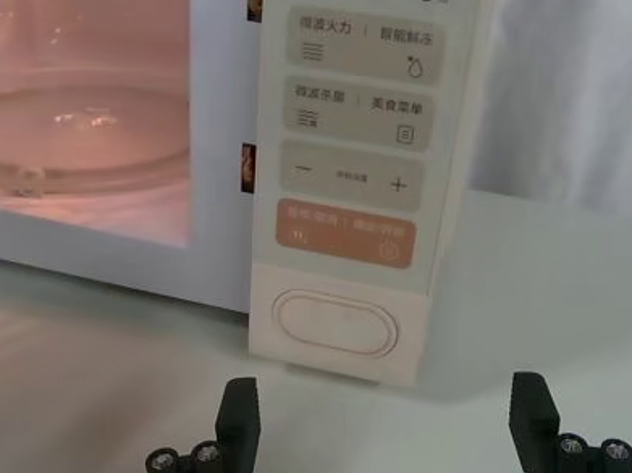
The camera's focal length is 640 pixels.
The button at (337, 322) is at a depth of 28.5 centimetres.
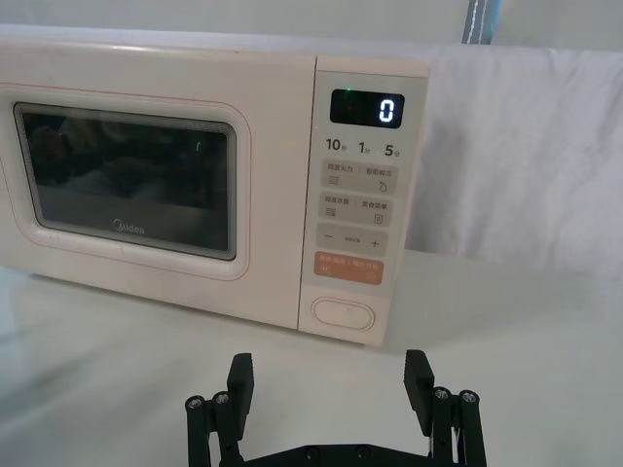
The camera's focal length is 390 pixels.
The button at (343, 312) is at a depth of 34.5 centimetres.
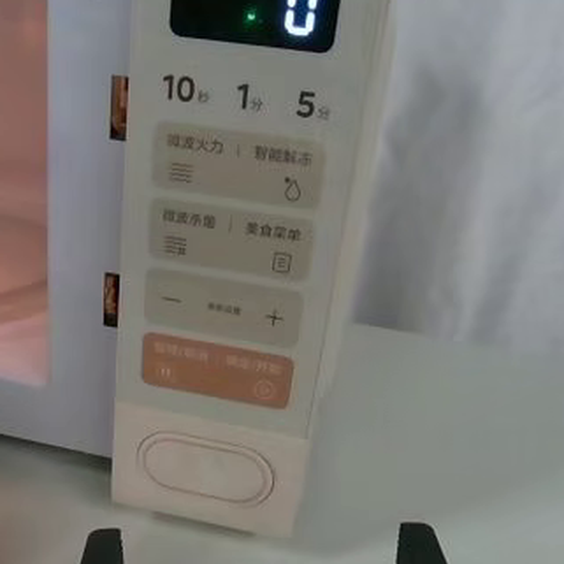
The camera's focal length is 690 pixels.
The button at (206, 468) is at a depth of 28.6 centimetres.
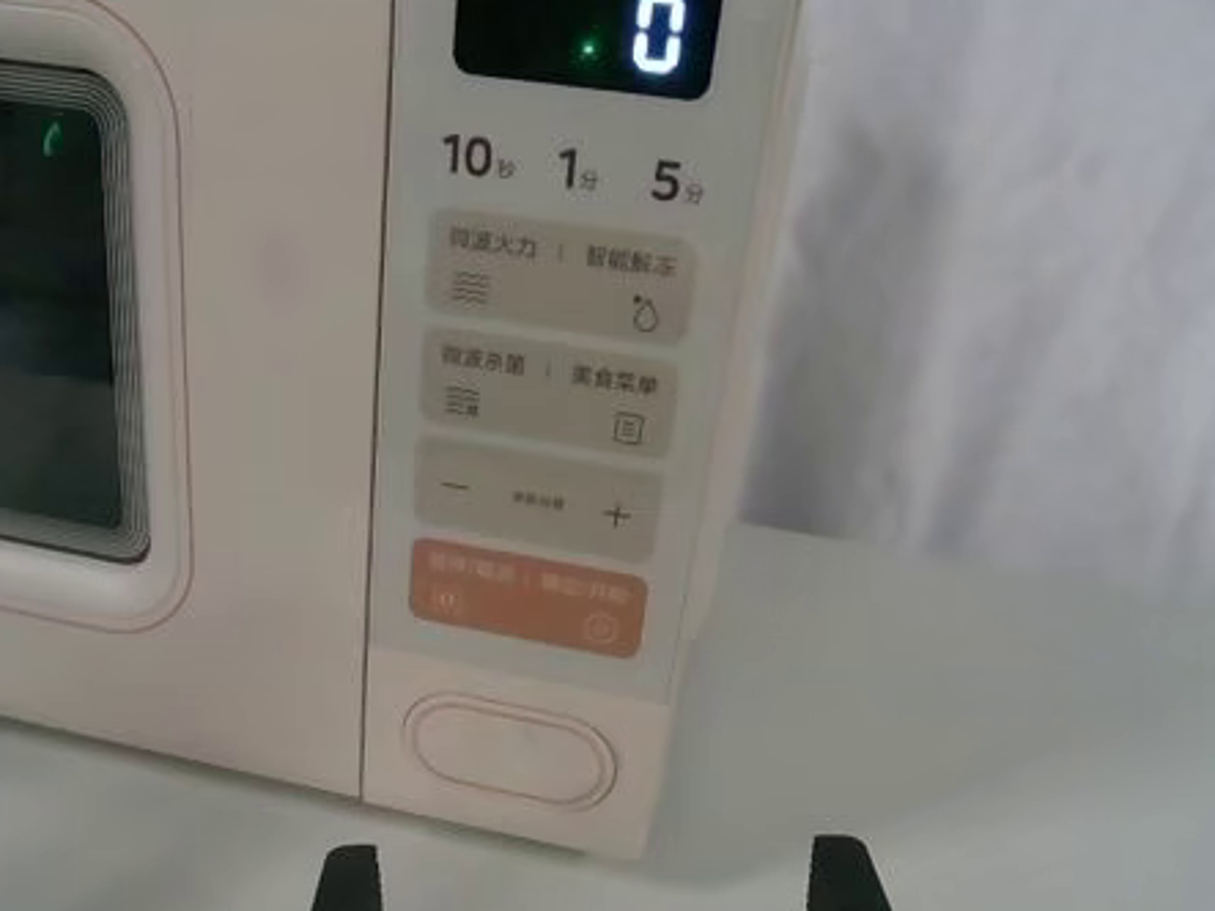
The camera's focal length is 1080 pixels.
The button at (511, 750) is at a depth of 28.5 centimetres.
